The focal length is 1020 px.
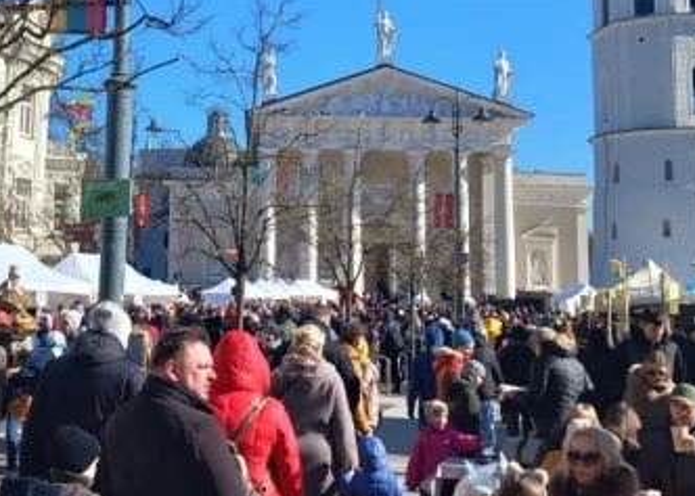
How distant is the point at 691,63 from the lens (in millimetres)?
67987

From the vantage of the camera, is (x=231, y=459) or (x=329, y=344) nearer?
(x=231, y=459)

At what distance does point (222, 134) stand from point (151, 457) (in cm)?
1924

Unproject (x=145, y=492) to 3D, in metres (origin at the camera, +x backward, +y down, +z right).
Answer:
(-4.03, 0.95, -0.79)

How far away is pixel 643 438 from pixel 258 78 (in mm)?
13204

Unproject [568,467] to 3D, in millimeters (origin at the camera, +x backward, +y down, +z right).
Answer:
(-6091, 1231, 1233)

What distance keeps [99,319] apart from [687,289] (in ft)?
143

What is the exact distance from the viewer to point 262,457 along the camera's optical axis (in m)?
5.03

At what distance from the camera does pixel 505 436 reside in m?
16.1

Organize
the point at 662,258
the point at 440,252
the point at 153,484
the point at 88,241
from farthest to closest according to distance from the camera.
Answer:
the point at 662,258 > the point at 440,252 > the point at 88,241 > the point at 153,484

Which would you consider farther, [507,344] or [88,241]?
[88,241]

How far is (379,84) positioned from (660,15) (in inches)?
792

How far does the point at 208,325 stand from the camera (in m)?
20.0

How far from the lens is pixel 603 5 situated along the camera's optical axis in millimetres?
72093

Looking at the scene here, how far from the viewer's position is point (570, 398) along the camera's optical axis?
9615 millimetres

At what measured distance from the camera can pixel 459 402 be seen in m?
8.31

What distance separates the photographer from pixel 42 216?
43.6m

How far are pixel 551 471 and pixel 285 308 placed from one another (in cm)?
1503

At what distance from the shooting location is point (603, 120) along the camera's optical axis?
7170 cm

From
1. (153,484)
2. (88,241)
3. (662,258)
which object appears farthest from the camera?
(662,258)

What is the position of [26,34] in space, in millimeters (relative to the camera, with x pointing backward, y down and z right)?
(-11630, -2524, -3809)

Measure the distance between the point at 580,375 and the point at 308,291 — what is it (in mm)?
32680

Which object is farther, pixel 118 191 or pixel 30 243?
pixel 30 243
